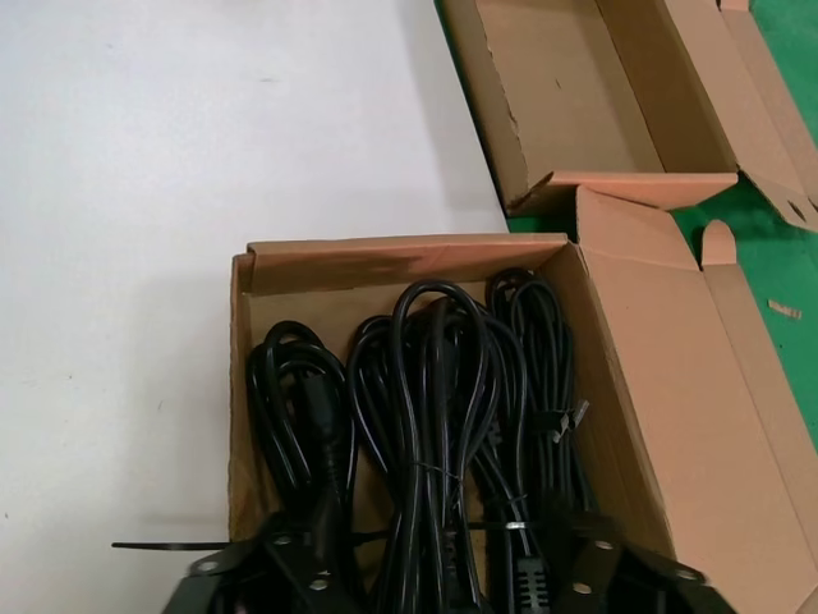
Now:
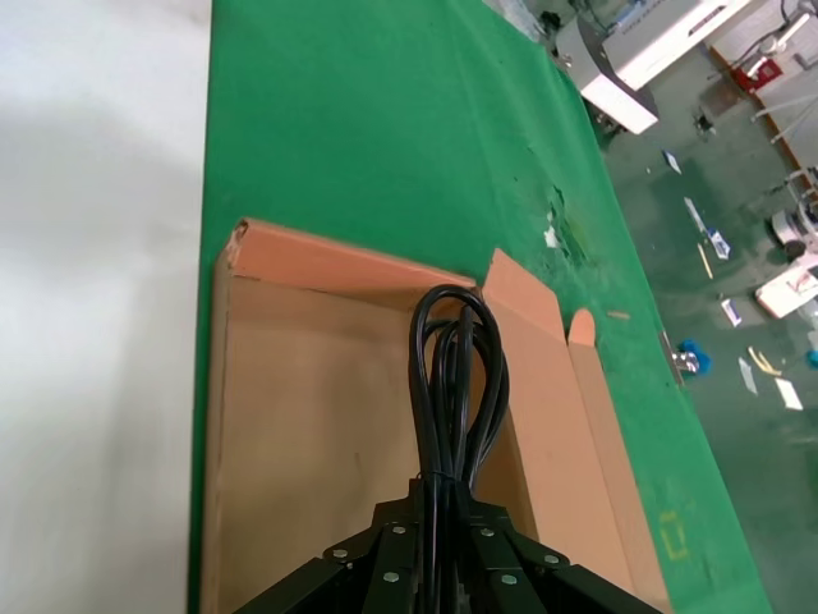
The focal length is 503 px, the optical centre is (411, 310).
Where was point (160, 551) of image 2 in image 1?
[456, 118]
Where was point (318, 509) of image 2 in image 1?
[541, 109]
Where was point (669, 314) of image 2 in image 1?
out of view
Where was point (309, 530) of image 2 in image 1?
[538, 119]
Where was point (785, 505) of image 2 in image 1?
out of view
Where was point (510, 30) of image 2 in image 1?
out of view
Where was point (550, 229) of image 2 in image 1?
out of view
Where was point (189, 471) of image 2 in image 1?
[458, 80]
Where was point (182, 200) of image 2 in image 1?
out of view
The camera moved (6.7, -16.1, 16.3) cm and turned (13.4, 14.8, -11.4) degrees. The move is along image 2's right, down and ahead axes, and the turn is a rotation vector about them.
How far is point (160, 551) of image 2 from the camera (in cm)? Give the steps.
Match in image 1: (456, 118)
Lens distortion: small
Corrected for the turn = (456, 118) rotated by (-13.4, -14.8, 11.4) degrees = (351, 243)
Parallax in y = 243 - 551 = -308 px
Pixels from centre = 243 - 310 = -67 px
Depth = (focal length · move down - pixels from centre · move ahead) / parallax = (503 · (-16.1) - (-67) · 16.3) / (-308) = (-8098.3 - (-1092.1)) / (-308) = -7006.2 / (-308) = 22.7 cm
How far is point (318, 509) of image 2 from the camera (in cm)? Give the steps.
Match in image 1: (541, 109)
Lens distortion: small
Corrected for the turn = (541, 109) rotated by (-13.4, -14.8, 11.4) degrees = (427, 255)
Parallax in y = 255 - 509 = -254 px
Pixels from centre = 255 - 310 = -55 px
Depth = (focal length · move down - pixels from centre · move ahead) / parallax = (503 · (-16.1) - (-55) · 16.3) / (-254) = (-8098.3 - (-896.5)) / (-254) = -7201.8 / (-254) = 28.4 cm
